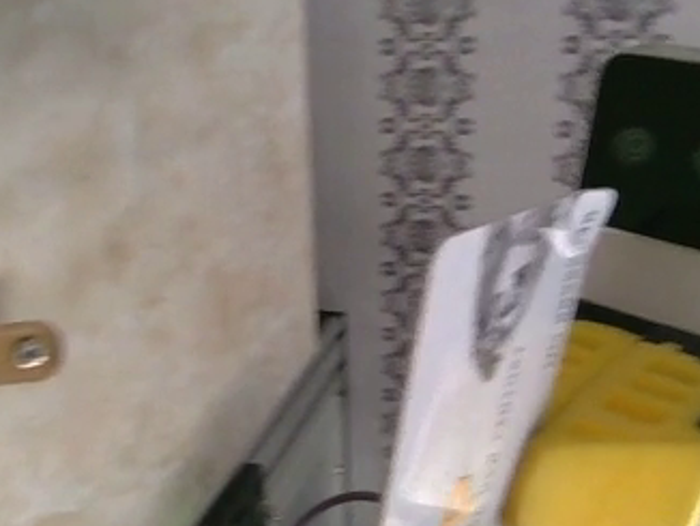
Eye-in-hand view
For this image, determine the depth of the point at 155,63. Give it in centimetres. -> 39.3
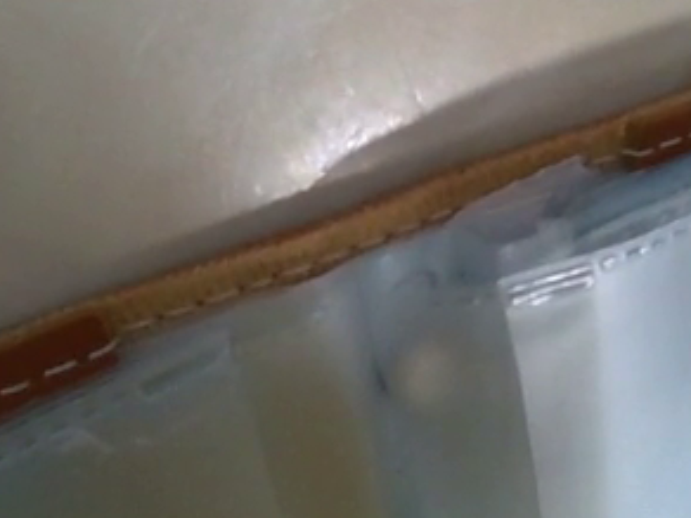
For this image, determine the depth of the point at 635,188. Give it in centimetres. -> 7.2
